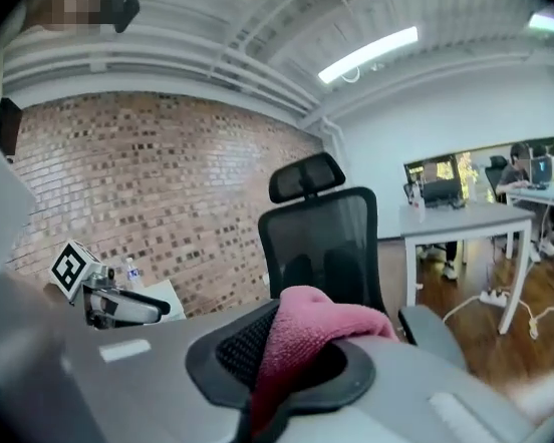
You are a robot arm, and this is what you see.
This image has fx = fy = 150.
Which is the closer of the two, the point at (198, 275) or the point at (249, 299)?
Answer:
point at (198, 275)
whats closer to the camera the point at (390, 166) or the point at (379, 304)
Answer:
point at (379, 304)
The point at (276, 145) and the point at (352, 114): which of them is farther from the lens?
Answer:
point at (352, 114)
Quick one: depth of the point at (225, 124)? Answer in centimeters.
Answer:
139
